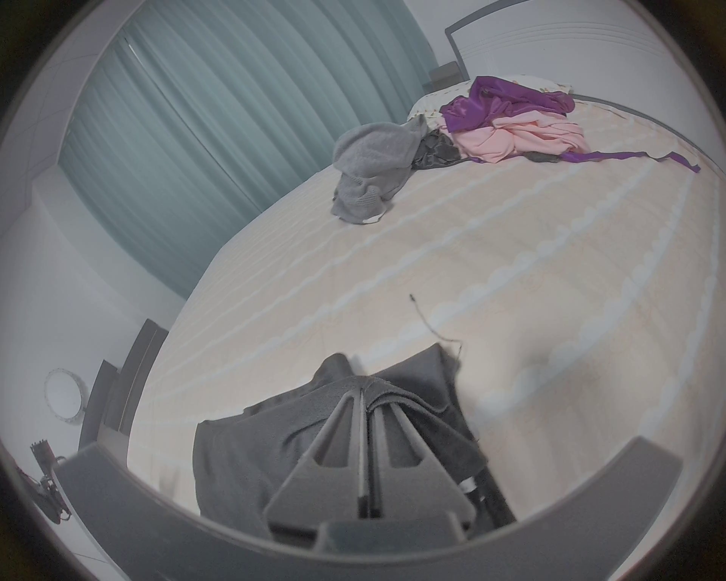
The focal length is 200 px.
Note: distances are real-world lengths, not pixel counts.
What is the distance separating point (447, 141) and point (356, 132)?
177 millimetres

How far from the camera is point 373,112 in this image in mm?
1039

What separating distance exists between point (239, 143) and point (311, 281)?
59.09 inches

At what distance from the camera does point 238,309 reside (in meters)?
0.358

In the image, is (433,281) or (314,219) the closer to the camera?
(433,281)

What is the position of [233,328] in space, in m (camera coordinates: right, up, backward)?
(-0.238, -0.070, -0.319)

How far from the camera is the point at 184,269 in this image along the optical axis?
1.636m

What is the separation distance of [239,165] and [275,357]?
1577 millimetres

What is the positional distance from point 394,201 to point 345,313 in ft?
0.696

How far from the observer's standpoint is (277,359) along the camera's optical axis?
0.211m

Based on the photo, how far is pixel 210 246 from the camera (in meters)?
1.532

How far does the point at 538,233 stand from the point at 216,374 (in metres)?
0.462

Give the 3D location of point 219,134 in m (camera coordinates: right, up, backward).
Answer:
(-1.006, 1.096, -0.949)

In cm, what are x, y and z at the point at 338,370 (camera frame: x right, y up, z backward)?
(-1.8, -5.9, -14.2)

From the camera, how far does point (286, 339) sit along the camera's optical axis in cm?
22.7

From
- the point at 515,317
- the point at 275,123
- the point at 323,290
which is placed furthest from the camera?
the point at 275,123

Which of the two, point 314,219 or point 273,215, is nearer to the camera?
point 314,219

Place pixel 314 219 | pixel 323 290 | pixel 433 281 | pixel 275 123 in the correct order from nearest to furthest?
pixel 433 281
pixel 323 290
pixel 314 219
pixel 275 123

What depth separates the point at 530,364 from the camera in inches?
3.77

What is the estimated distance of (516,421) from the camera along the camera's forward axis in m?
0.082

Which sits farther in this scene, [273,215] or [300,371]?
[273,215]

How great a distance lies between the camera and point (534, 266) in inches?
5.07

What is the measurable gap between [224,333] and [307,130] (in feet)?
4.546
